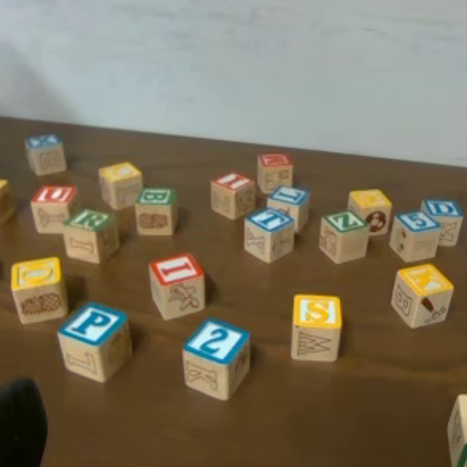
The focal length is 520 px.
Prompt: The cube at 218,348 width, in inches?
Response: It's about 1.5in across.

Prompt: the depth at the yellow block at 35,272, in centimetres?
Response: 34.0cm or so.

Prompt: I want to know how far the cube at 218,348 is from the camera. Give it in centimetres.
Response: 29.1cm or so.

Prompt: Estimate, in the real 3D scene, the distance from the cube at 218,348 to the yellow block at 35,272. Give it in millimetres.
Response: Straight line: 144mm.

